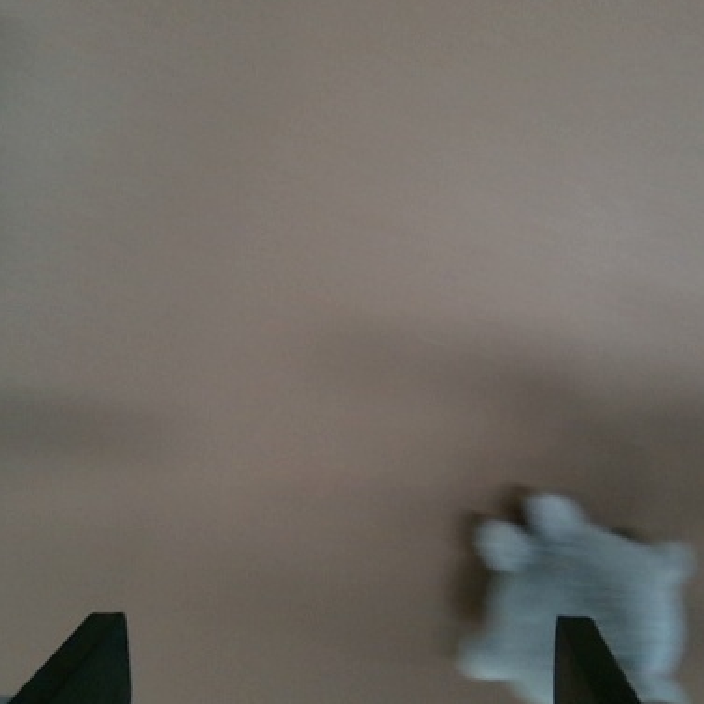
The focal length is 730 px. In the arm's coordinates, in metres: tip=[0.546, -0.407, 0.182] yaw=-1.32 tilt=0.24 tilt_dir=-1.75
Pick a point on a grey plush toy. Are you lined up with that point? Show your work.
Grey plush toy: pixel (557, 566)
Spot straight below the gripper: (279, 444)
Offset right in the picture: about 0.127 m
Offset up in the picture: about -0.063 m
Picture right, in the arm's axes = (cos(yaw), sin(yaw)) = (cos(-1.32), sin(-1.32)) = (0.248, -0.969)
Picture up, in the arm's axes = (-sin(yaw), cos(yaw)) = (0.969, 0.248)
Move = offset right * picture right + offset up * picture up = 0.127 * (0.248, -0.969) + (-0.063) * (0.969, 0.248) = (-0.030, -0.139) m
Goal = tip + move = (0.546, -0.407) + (-0.030, -0.139) = (0.516, -0.546) m
Length of the move = sqrt((-0.030)^2 + (-0.139)^2) = 0.142 m
Lined up (within 0.02 m)? 0.142 >= 0.02, so no
